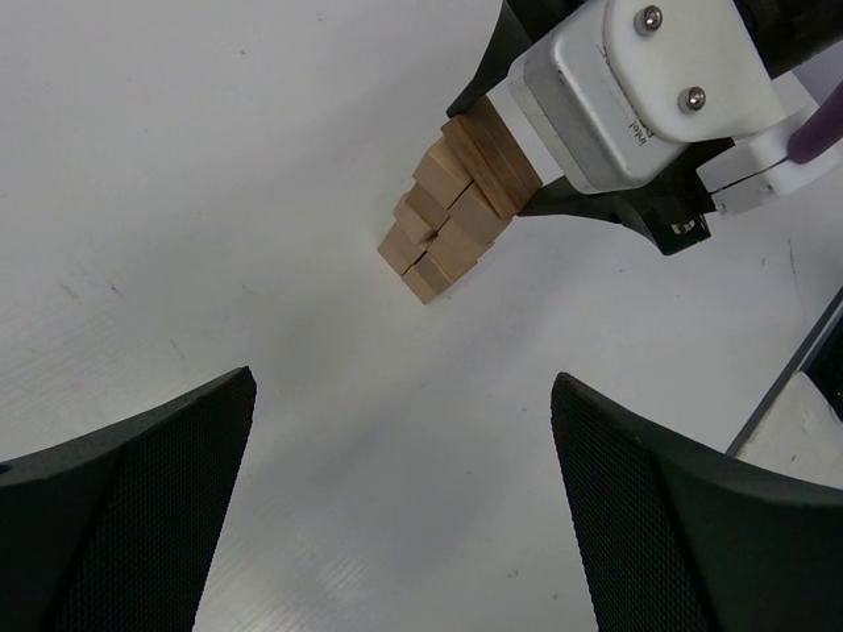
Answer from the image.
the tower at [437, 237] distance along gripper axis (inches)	7.3
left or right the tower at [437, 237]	right
